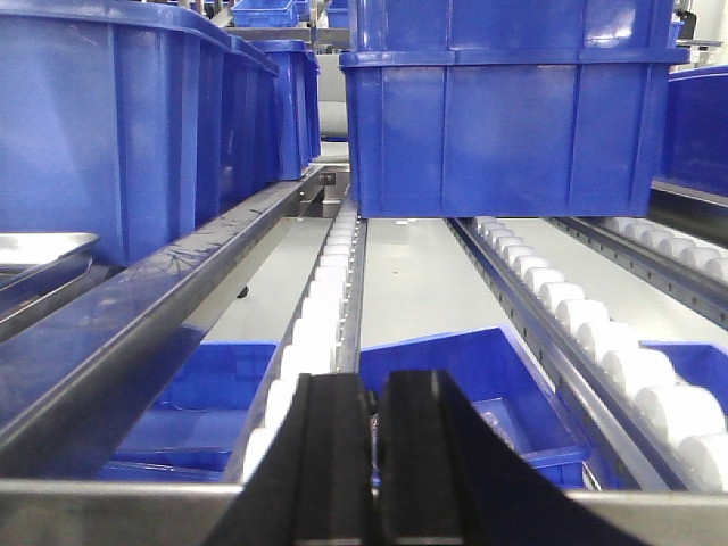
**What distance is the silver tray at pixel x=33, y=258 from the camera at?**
Looks like 34.2 cm.

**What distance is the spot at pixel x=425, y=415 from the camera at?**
Looks like 9.5 cm.

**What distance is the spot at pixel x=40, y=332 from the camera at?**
Looks like 24.1 cm.

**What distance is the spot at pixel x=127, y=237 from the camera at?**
Looks like 38.9 cm.

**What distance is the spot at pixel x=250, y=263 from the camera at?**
Looks like 45.9 cm.

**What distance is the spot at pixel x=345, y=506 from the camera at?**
Looks like 7.5 cm.

